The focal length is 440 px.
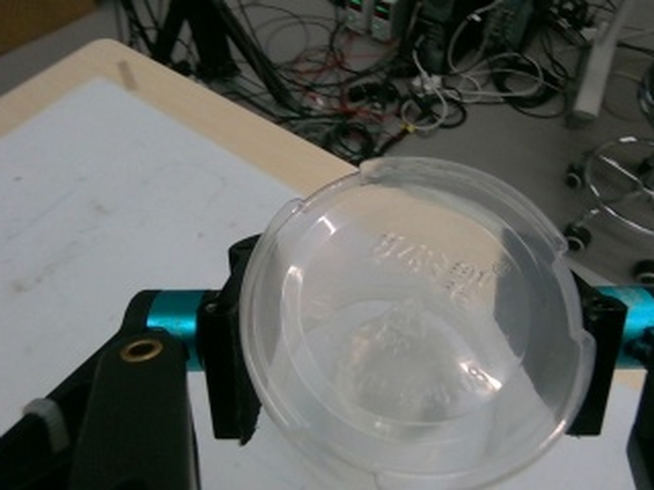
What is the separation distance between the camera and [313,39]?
5.659 feet

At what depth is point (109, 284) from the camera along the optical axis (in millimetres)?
392

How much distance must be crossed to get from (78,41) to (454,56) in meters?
1.385

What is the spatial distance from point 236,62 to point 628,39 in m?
1.485

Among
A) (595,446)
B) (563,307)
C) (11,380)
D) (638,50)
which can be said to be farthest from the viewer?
(638,50)

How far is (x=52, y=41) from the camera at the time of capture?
1670 millimetres

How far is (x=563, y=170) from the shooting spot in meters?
1.325

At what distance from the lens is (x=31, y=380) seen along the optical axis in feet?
1.148

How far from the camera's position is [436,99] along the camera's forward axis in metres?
1.482

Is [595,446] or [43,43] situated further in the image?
[43,43]

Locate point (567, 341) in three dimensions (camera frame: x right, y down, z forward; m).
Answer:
(0.044, 0.018, 0.079)

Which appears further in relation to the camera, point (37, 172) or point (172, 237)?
point (37, 172)

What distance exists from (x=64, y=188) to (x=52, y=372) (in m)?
0.192

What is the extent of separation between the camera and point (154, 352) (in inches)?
2.79

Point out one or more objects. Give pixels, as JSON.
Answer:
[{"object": "clear cup", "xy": [411, 331]}]

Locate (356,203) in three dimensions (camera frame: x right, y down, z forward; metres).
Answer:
(0.006, -0.009, 0.093)

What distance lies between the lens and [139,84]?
1.831 feet

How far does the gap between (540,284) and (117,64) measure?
63.6 centimetres
